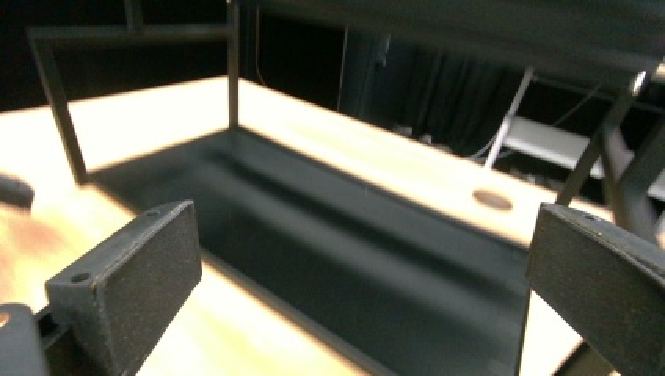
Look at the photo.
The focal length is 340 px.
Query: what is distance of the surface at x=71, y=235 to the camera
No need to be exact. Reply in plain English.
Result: That's 0.20 m.
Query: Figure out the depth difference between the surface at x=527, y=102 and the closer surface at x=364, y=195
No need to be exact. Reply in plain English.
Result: Around 0.99 m deeper.
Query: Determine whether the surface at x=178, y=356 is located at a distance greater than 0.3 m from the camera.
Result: No
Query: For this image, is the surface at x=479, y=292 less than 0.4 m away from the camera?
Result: Yes
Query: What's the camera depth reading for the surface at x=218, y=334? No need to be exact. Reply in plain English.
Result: I'd estimate 0.16 m.
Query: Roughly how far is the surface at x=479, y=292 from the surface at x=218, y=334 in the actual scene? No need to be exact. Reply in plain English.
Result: 0.15 m or so.
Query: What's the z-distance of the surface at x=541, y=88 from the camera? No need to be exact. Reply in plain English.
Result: The surface at x=541, y=88 sits about 1.23 m away.
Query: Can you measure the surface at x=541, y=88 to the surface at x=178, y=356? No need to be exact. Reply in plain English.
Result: About 1.43 m apart.
